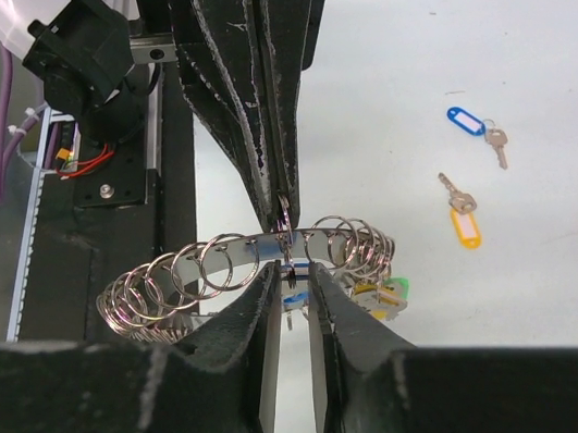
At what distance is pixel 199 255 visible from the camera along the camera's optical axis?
160mm

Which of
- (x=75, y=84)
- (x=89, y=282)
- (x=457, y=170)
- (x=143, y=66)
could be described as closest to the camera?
(x=75, y=84)

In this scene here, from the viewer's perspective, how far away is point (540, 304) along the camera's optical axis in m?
0.396

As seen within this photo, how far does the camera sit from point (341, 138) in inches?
18.82

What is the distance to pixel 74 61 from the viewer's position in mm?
343

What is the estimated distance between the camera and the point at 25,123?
47.8 cm

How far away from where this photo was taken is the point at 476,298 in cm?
39.8

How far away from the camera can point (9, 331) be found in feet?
1.246

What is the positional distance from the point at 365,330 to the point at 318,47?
0.512m

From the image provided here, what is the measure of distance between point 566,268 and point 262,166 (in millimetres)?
394

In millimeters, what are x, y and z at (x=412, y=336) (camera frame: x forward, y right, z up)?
(383, 112, -109)

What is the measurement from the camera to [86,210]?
43.1cm

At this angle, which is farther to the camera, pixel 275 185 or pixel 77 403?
pixel 275 185

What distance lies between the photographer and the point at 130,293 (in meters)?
0.176

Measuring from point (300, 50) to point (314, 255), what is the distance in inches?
2.99

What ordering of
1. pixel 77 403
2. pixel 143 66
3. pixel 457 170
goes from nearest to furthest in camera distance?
pixel 77 403 < pixel 457 170 < pixel 143 66

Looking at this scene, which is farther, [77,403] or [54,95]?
[54,95]

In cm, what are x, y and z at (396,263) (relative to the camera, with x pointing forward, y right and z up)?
(41.3, 10.5, -4.6)

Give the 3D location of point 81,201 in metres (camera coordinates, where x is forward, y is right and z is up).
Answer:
(0.431, -0.209, 0.015)

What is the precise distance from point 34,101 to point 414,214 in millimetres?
449

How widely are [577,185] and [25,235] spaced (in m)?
0.577

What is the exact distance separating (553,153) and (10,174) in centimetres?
59.4

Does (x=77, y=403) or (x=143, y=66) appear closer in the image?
(x=77, y=403)
